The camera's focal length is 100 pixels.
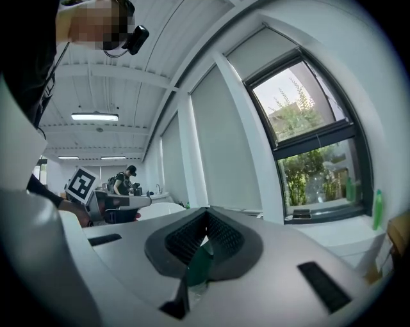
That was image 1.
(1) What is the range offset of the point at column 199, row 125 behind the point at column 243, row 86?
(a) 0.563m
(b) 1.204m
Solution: (a)
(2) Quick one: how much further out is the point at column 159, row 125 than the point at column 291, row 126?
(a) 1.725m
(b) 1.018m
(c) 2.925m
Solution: (a)
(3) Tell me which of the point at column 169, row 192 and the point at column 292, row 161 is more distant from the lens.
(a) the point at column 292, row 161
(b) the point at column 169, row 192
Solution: (b)
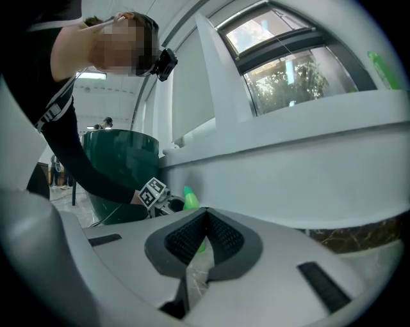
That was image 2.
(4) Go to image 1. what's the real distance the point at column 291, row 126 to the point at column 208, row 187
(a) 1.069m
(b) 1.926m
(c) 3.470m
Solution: (a)
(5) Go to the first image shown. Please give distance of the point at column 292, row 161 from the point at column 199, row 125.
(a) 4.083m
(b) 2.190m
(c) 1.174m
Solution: (c)
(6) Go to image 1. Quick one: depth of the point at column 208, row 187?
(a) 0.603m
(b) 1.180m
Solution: (b)
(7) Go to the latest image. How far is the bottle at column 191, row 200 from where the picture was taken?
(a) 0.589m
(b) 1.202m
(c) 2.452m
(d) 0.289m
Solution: (d)
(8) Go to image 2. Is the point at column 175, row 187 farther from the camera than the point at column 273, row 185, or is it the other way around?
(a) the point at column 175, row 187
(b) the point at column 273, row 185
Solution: (a)
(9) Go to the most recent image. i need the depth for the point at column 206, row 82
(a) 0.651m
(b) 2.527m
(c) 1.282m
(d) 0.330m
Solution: (a)
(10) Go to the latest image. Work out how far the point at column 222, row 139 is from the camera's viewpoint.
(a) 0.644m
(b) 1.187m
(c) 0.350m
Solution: (c)
